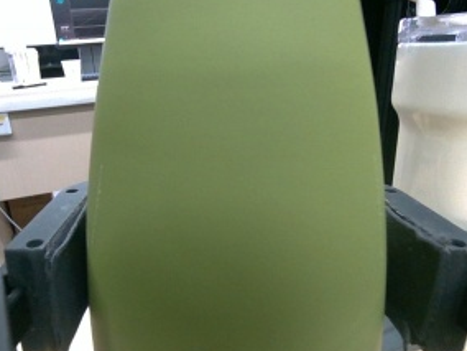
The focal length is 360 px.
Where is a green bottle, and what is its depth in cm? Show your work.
Pixel: (237, 231)
Opposite edges: (91, 174), (380, 174)
Span in the image = 380 − 91 = 289 px
Real span ≈ 5.6 cm
Distance from the camera = focal length × real span ÷ span in the image = 360 × 5.6 ÷ 289 = 7.0 cm
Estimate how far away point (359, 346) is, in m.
0.070
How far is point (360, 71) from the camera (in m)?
0.068
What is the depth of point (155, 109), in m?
0.067
